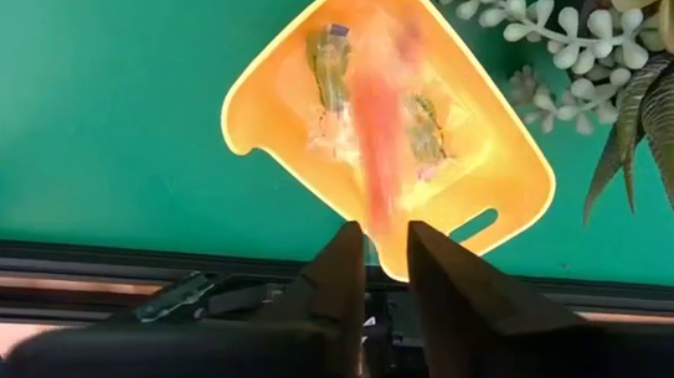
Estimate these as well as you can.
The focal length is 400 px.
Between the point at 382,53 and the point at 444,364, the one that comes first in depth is the point at 444,364.
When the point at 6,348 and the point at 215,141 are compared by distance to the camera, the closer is the point at 215,141.
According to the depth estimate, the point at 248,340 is 0.03 m from the camera.
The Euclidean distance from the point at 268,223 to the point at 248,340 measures 0.25 m.
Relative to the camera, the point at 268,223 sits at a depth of 0.28 m.
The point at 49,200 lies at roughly 0.27 m from the camera.
